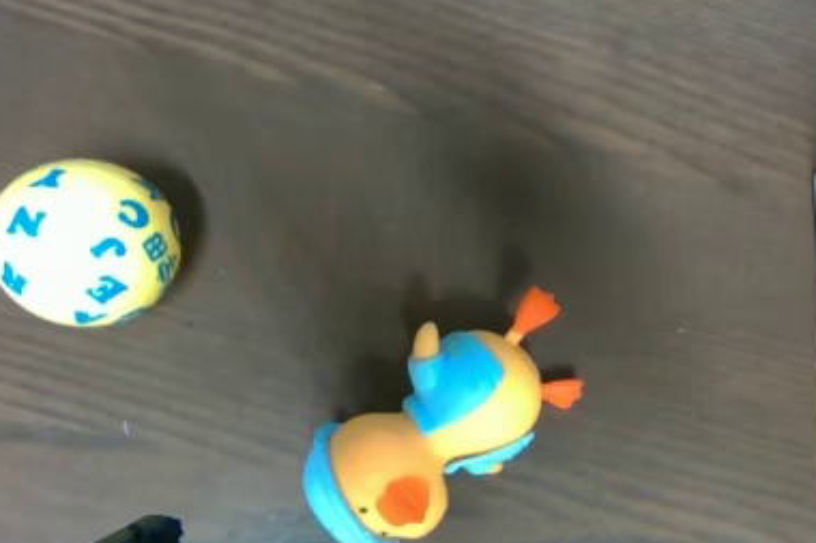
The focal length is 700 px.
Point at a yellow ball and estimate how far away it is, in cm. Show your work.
Pixel: (80, 230)
Opposite edges: (81, 159), (81, 325)
Apparent size = 325 - 159 = 166 px
Physical size ≈ 6.2 cm
Depth = focal length × physical size / apparent size = 700 × 6.2 / 166 = 26.1 cm
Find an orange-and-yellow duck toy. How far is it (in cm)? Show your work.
Pixel: (385, 458)
Opposite edges: (323, 525), (559, 309)
Apparent size = √((559 - 323)² + (525 - 309)²) = 320 px
Physical size ≈ 12.4 cm
Depth = focal length × physical size / apparent size = 700 × 12.4 / 320 = 27.1 cm
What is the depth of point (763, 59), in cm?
39.5
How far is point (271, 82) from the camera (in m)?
0.34
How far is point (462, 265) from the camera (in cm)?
33.2
